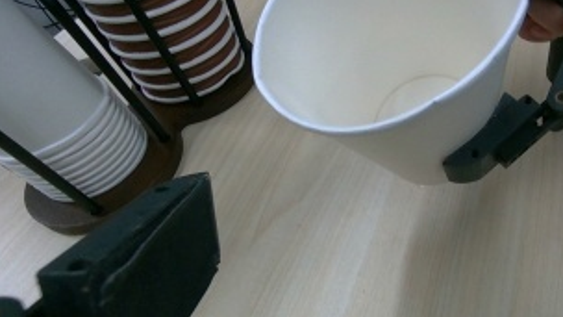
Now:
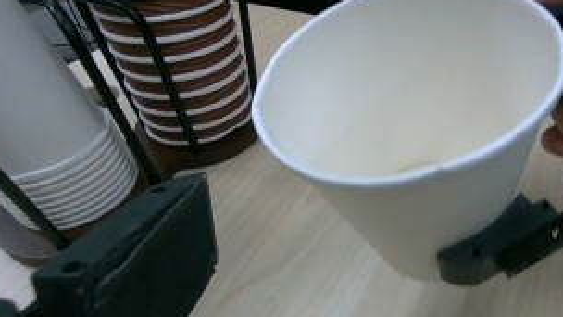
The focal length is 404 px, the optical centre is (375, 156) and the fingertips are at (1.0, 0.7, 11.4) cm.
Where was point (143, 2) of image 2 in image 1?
out of view
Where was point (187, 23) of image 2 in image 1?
out of view
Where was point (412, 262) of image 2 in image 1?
[422, 173]
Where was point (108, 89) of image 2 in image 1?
[102, 57]
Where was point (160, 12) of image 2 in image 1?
out of view
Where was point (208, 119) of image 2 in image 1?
[202, 70]
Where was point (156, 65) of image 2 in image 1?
[140, 23]
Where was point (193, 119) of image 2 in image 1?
[188, 73]
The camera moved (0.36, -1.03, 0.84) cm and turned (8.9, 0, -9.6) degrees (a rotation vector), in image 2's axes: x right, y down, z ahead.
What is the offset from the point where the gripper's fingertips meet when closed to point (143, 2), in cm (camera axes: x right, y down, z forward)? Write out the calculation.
Same point in image 1: out of view, so can't triangulate
Depth by eye ≈ 23.5 cm
Right of the camera ≈ -13.7 cm
Down from the camera ≈ -9.0 cm
From the fingertips = (right, down, depth) − fingertips = (-13.7, -9.0, 23.5) − (1.0, 0.7, 11.4) = (-14.7, -9.7, 12.1) cm
Between the fingers? no
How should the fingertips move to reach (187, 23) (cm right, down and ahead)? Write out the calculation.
Same point in image 1: out of view, so can't triangulate
Depth by eye ≈ 25.2 cm
Right of the camera = (x − centre x) × depth ÷ focal length = (187 − 375) × 25.2 ÷ 404 = -11.7 cm
Down from the camera = (y − centre y) × depth ÷ focal length = (23 − 156) × 25.2 ÷ 404 = -8.3 cm
From the fingertips = (right, down, depth) − fingertips = (-11.7, -8.3, 25.2) − (1.0, 0.7, 11.4) = (-12.7, -9.0, 13.8) cm
Between the fingers? no
